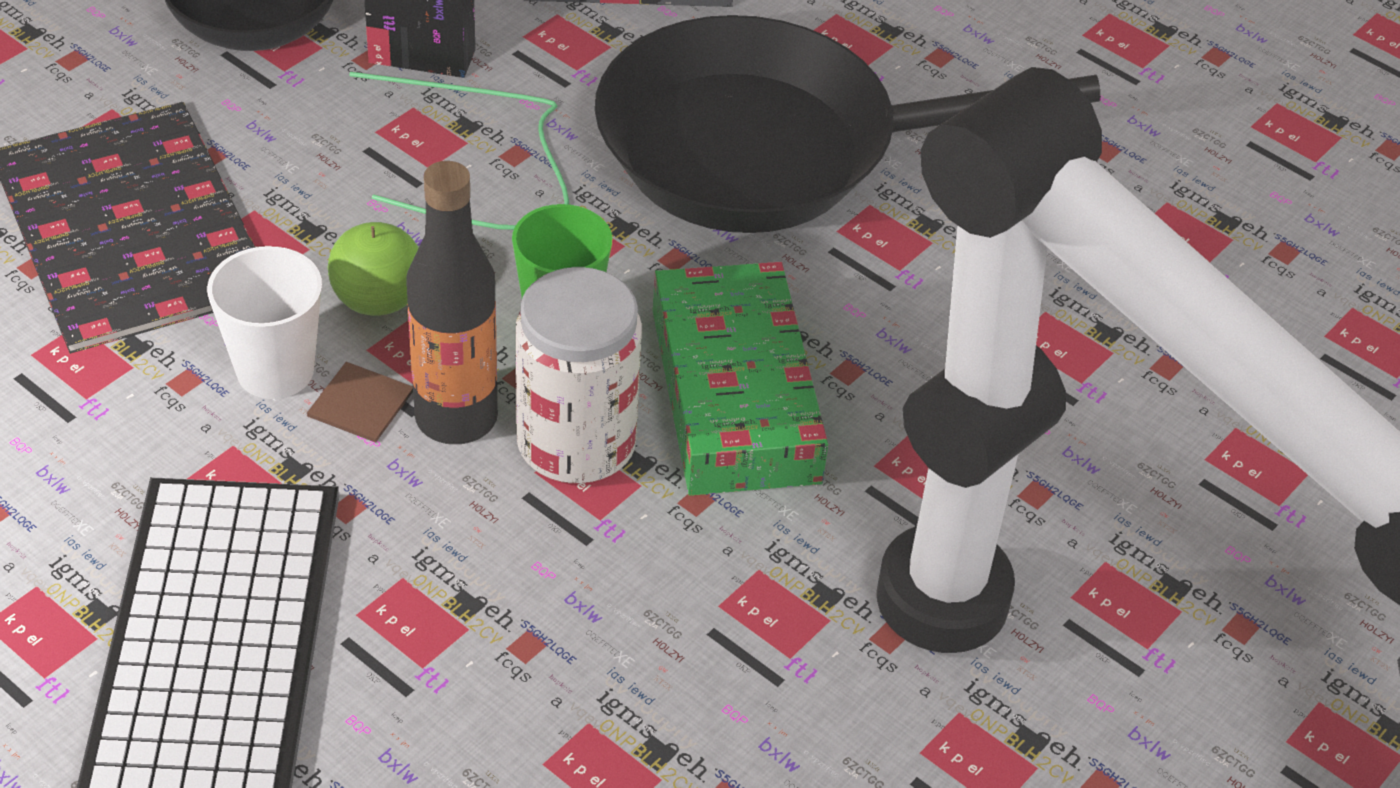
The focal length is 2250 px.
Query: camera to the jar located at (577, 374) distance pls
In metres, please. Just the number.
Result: 1.50
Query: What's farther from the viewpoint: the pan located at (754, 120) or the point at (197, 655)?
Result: pan located at (754, 120)
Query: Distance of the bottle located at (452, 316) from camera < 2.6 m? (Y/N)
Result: Y
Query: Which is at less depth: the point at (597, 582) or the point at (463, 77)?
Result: point at (597, 582)
